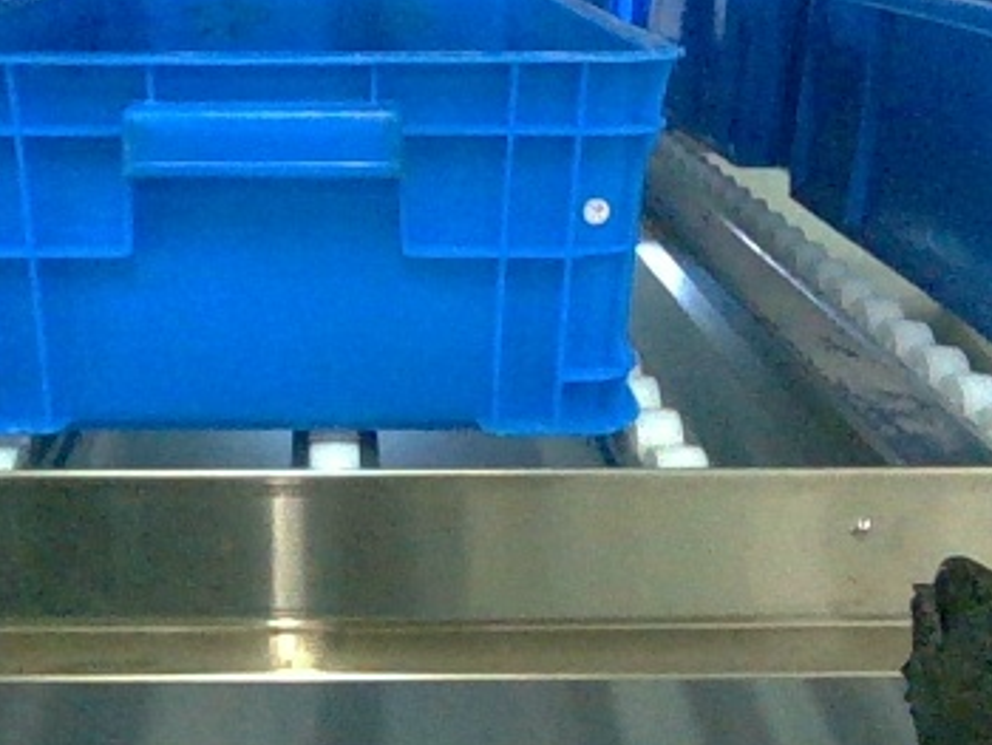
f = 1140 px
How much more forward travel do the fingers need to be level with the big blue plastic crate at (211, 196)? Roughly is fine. approx. 34cm
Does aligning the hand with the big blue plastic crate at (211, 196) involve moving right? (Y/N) N
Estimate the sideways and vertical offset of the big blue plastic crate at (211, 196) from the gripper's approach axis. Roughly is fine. 6cm to the left and 11cm down
